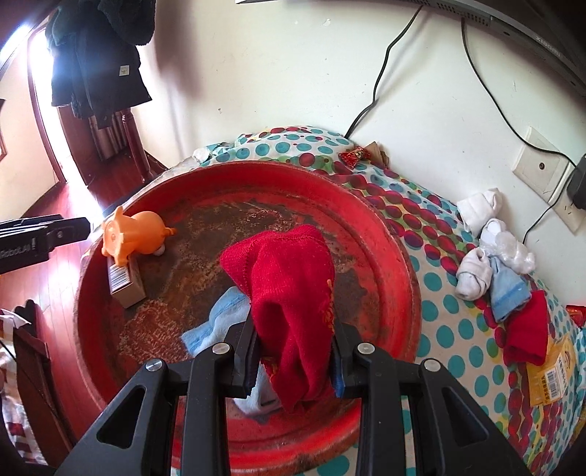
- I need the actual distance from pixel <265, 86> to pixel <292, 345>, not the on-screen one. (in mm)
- 539 mm
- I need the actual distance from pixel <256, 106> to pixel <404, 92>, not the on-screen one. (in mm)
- 350 mm
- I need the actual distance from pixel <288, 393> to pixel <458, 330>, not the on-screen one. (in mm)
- 218 mm
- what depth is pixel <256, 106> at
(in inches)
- 18.2 in
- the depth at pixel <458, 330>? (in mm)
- 188 mm
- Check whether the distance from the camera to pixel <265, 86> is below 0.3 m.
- no
